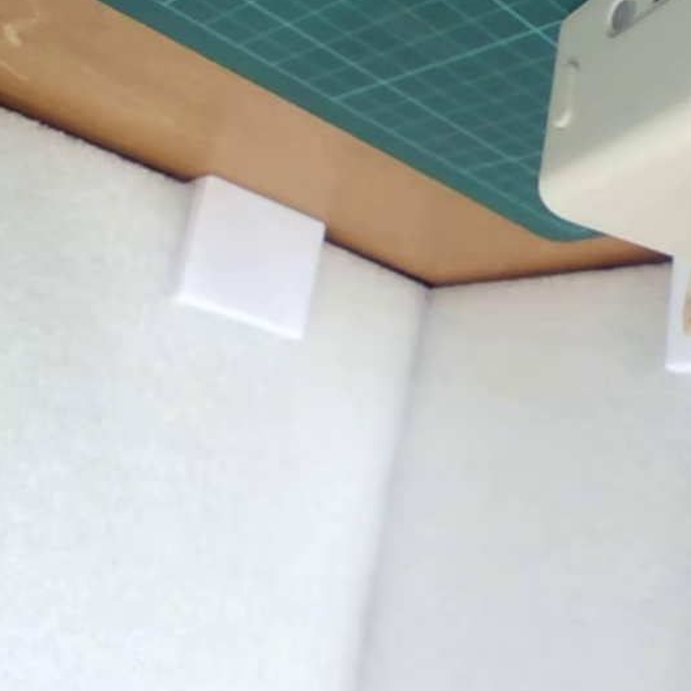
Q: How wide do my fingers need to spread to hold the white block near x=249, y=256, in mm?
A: The physical width of the white block near x=249, y=256 comes out to 75 millimetres.
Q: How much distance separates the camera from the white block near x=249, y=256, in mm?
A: From the lens, the white block near x=249, y=256 is about 507 millimetres away.
